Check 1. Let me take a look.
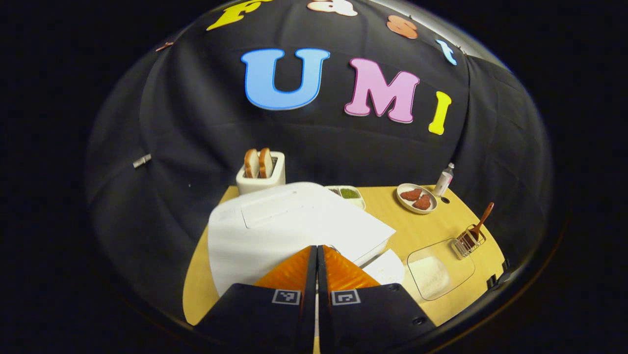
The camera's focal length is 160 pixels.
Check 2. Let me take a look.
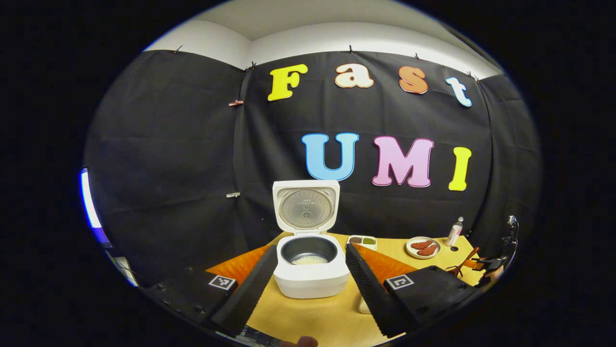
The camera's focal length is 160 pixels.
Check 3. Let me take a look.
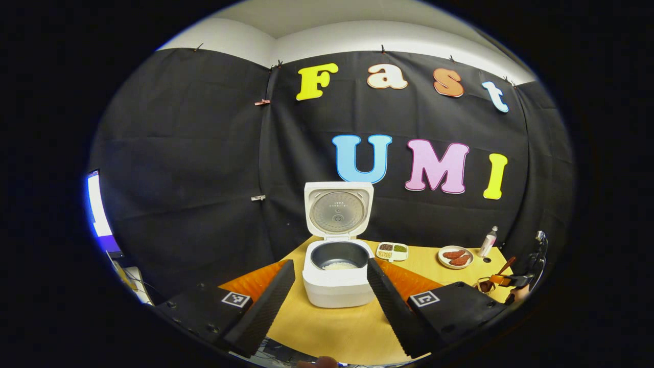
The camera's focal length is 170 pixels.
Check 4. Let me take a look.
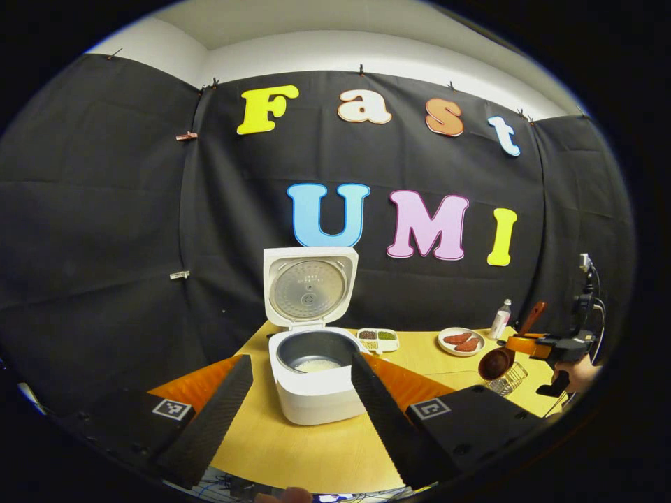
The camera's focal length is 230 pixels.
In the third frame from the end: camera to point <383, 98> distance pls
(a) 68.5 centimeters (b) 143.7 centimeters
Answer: a
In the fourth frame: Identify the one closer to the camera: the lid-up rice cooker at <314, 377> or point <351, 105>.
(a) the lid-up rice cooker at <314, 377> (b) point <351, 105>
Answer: a
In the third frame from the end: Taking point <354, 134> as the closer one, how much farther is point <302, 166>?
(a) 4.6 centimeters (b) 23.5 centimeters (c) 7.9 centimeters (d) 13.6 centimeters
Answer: d
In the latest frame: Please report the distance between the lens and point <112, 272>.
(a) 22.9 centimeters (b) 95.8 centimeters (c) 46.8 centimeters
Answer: c
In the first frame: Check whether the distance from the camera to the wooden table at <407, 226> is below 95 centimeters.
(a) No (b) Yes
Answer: b
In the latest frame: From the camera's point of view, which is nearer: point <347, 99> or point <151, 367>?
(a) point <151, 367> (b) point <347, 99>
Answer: a
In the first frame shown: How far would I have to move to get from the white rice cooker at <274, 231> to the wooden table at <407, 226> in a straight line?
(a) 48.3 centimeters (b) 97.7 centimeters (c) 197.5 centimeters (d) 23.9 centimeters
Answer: a
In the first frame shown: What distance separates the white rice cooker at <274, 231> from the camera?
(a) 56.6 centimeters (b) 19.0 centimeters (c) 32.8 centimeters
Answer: b
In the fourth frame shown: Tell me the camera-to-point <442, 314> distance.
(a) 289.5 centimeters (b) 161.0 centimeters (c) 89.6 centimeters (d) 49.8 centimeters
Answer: c
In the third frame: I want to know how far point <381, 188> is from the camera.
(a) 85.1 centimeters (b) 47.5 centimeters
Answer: a
